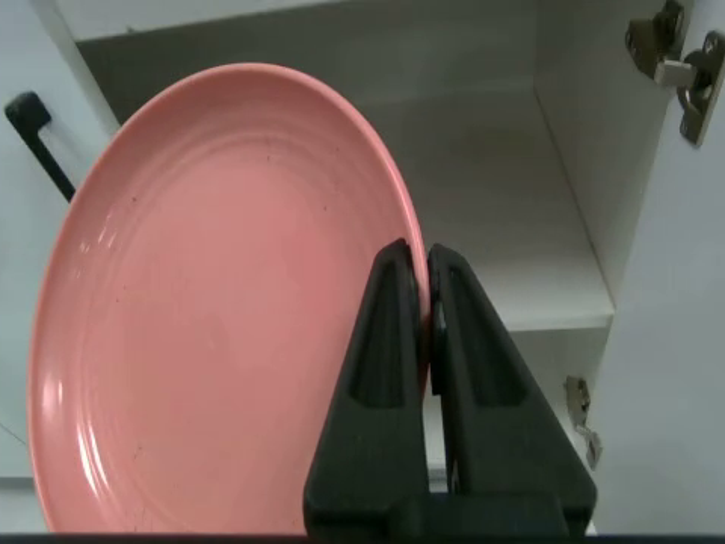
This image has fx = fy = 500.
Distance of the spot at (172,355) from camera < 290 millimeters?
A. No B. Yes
B
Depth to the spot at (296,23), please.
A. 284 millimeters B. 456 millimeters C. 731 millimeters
C
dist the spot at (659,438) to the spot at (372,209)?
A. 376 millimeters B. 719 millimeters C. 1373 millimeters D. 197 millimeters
A
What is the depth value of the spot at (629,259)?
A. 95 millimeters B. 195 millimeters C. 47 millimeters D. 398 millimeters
D
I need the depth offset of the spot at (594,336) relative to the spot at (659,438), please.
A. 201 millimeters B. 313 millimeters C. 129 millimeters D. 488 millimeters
C
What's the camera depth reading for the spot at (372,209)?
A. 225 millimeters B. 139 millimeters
B
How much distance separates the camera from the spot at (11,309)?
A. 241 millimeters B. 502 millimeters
B
